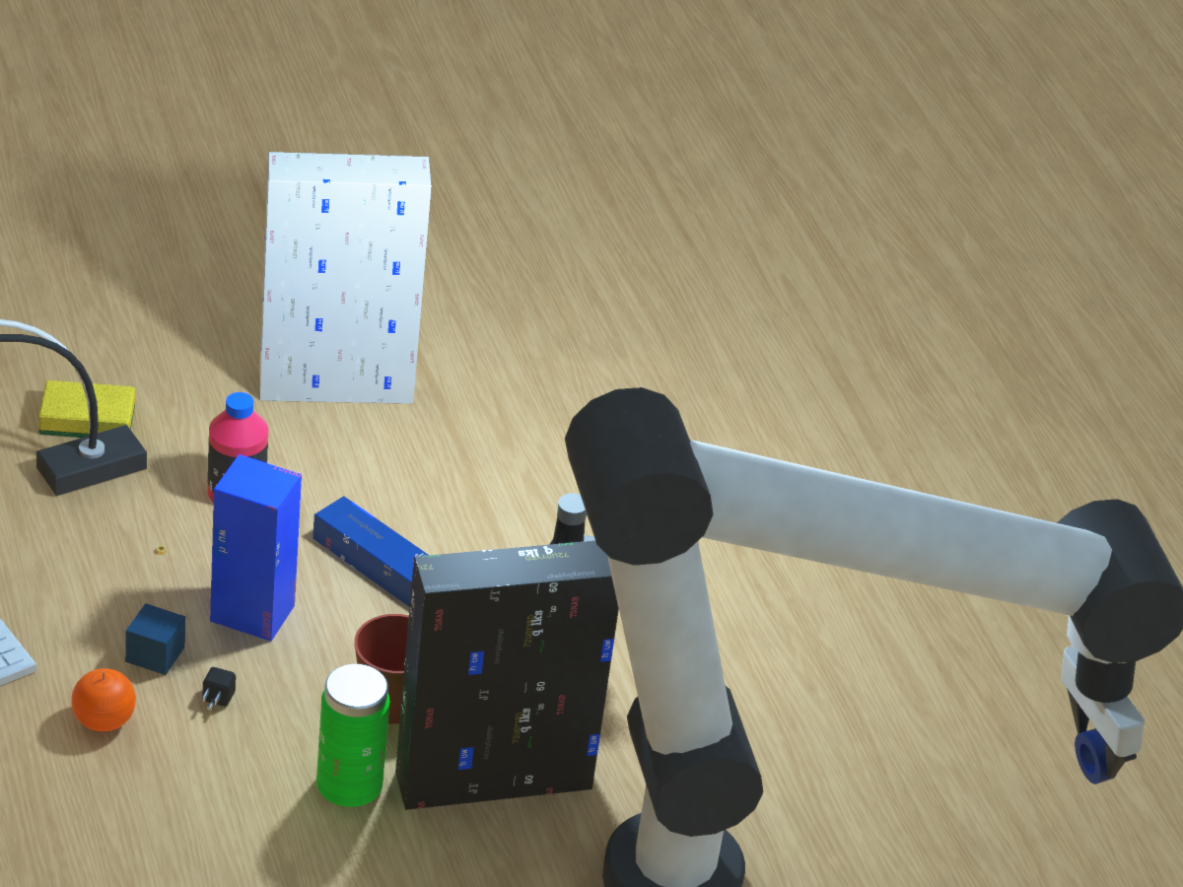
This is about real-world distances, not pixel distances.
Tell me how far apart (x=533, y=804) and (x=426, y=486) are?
494mm

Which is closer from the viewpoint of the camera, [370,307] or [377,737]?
[377,737]

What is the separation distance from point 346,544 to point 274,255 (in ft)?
1.114

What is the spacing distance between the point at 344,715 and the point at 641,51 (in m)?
1.483

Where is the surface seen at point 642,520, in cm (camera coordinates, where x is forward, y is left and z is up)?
(257.6, -4.3, -6.6)

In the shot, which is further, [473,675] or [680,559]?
[473,675]

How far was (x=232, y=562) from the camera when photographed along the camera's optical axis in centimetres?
313.8

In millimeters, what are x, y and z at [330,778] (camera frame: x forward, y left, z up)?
(2995, 259, -332)

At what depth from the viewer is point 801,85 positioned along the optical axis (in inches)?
162.33

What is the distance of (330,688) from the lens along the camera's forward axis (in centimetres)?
294.4

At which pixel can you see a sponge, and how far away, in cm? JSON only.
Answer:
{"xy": [72, 408], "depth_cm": 340.3}

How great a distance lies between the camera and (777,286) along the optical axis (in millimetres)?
3765

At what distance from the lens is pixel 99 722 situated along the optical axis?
3.035 meters

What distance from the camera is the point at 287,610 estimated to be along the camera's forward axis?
10.542 feet

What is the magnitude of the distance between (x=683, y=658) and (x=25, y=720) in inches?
29.45

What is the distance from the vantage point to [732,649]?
10.672ft

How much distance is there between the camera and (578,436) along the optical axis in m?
2.620

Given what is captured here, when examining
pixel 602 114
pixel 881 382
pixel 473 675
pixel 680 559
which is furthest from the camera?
pixel 602 114
